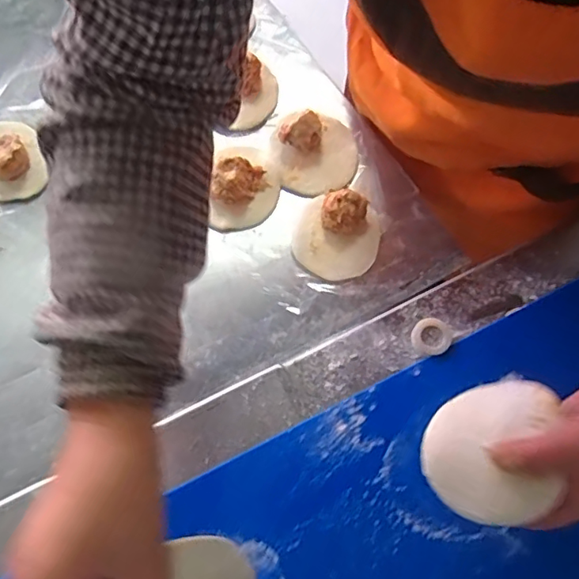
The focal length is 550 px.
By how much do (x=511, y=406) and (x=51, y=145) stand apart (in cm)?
32.4

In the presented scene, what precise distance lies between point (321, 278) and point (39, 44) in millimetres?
442

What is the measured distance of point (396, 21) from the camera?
0.901 feet

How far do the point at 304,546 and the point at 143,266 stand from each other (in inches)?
8.86

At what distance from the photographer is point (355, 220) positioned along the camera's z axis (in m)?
0.497

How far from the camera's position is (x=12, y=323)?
496mm

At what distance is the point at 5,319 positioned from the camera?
0.498m

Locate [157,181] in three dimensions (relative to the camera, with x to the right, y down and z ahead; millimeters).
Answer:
(-73, -60, 301)

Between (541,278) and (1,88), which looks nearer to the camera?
(541,278)

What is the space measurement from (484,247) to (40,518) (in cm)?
47.4

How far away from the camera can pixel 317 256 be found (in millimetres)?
503

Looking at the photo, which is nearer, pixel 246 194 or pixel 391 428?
pixel 391 428

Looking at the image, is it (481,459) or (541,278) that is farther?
(541,278)

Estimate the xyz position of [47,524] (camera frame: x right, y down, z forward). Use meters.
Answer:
(-0.116, 0.113, 0.262)

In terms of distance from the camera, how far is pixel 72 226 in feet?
0.959

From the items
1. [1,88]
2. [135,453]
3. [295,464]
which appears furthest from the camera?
[1,88]

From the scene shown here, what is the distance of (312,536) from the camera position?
0.379 m

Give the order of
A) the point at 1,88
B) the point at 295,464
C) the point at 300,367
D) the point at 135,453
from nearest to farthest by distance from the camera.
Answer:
1. the point at 135,453
2. the point at 295,464
3. the point at 300,367
4. the point at 1,88

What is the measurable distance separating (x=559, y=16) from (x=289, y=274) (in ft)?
1.078

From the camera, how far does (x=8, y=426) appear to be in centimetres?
45.3

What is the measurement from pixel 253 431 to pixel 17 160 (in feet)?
1.179

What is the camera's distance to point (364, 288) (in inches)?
19.59

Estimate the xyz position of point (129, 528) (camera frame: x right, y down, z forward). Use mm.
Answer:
(-80, 120, 274)
